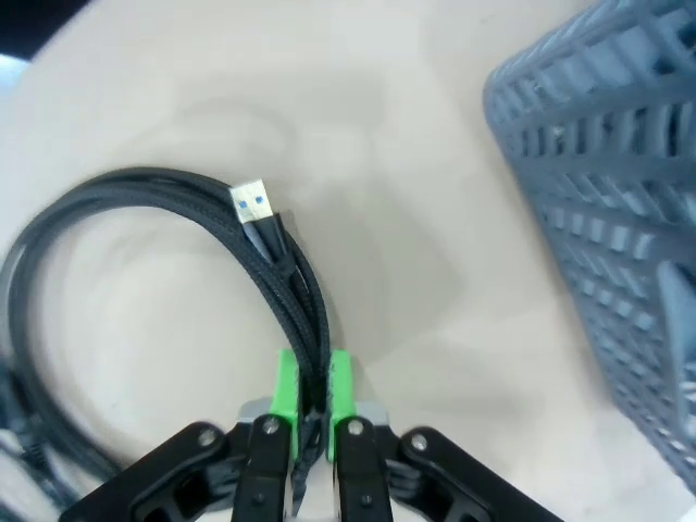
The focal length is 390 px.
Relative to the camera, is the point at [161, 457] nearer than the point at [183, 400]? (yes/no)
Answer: Yes
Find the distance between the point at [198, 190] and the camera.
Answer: Approximately 135 millimeters
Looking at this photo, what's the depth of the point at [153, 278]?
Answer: Approximately 148 millimeters
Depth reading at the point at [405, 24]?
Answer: Approximately 129 millimeters
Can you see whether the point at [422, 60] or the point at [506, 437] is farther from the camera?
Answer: The point at [506, 437]
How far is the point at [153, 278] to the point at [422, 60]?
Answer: Approximately 136 millimeters
